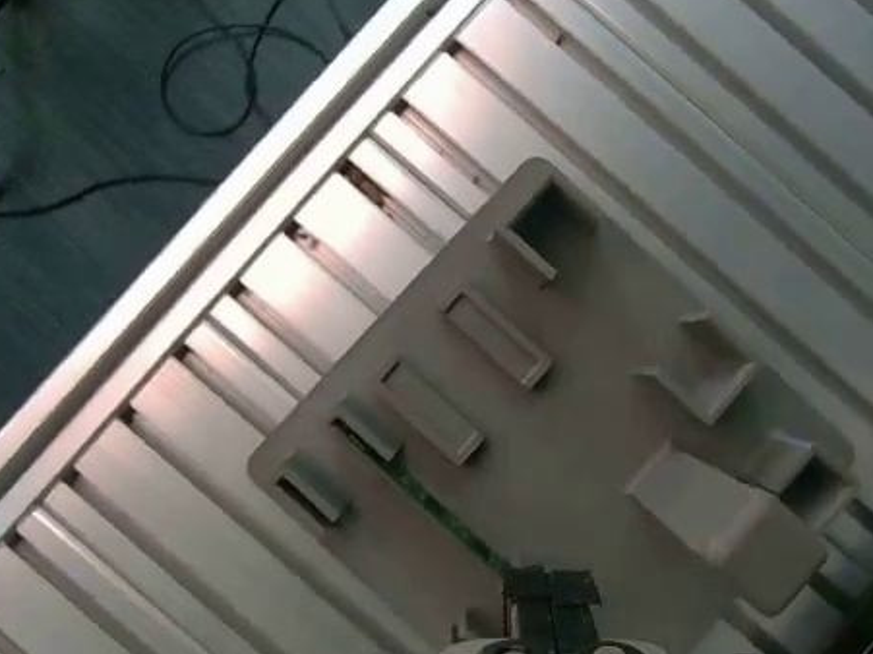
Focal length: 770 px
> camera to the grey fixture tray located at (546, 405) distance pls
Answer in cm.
36.5
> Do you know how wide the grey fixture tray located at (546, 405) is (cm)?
21.6
